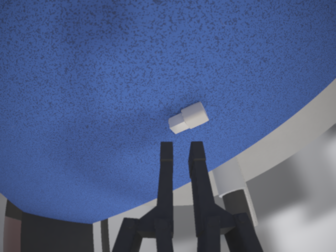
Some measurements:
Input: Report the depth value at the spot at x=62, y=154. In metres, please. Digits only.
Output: 0.187
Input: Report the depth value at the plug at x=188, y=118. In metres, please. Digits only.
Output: 0.143
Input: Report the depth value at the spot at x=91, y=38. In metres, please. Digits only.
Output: 0.087
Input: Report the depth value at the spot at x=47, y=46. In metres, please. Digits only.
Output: 0.082
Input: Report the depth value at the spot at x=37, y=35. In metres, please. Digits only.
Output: 0.073
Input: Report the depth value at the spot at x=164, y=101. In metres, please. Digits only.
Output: 0.144
